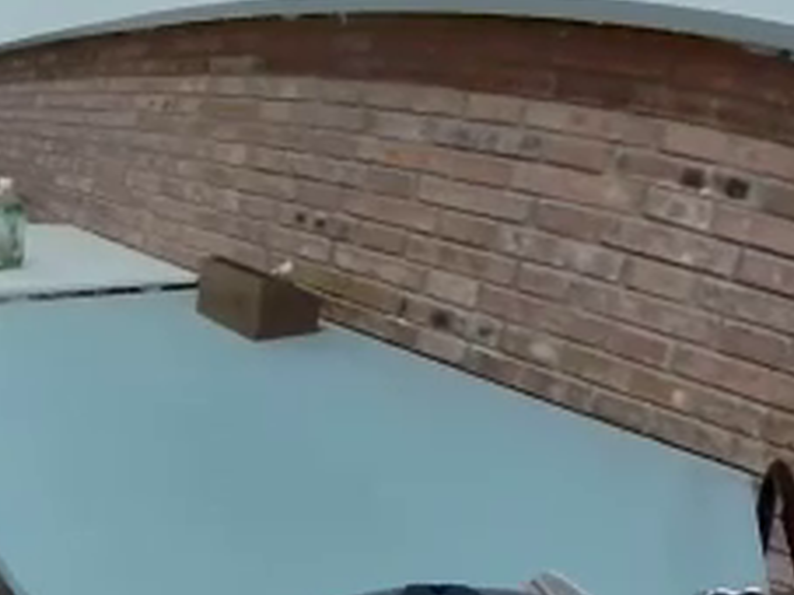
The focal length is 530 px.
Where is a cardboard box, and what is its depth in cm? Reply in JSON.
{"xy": [250, 302], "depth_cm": 88.6}
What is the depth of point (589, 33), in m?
0.820
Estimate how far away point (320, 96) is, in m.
1.090
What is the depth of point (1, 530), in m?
0.336
